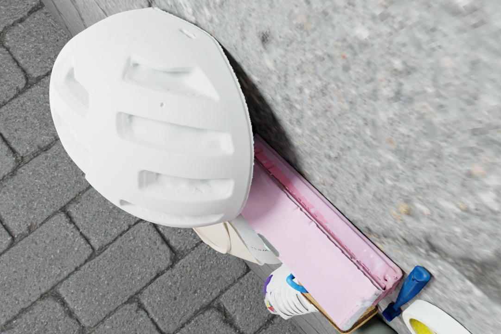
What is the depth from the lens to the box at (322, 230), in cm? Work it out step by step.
Edges: (253, 137), (398, 282)
Physical span across the line of sight ~ 22.9 cm
Apparent span = sqrt((398 - 253)**2 + (282 - 137)**2) = 205 px
Focal length ~ 430 px
Distance = focal length * physical span / apparent span = 430 * 22.9 / 205 = 48.0 cm
